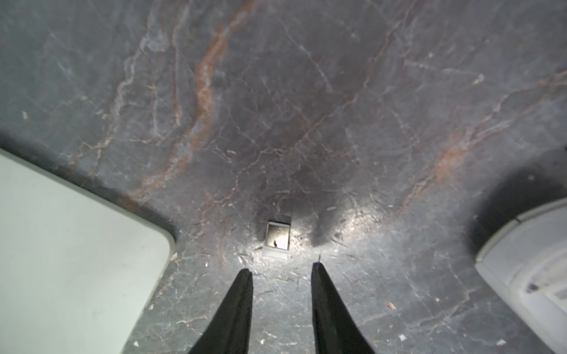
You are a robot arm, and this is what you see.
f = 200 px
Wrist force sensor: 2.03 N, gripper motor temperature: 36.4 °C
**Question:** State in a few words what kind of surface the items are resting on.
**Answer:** A dark grey marble-patterned surface

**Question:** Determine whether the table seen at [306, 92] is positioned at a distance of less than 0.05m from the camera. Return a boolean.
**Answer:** False

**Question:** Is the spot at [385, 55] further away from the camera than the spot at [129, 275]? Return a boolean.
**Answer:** False

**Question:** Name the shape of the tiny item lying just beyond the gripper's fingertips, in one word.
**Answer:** Square

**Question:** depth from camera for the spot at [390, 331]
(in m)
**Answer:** 0.120

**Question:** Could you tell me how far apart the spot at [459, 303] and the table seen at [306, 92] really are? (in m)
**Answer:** 0.136

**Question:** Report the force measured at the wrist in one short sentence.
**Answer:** The wrist force sensor reads 2.03 N.

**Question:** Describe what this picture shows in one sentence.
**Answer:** Two dark gripper fingers point toward a tiny shiny piece on a veined grey surface, with a pale flat object with a rounded corner on the left and a white object partly in view on the right.

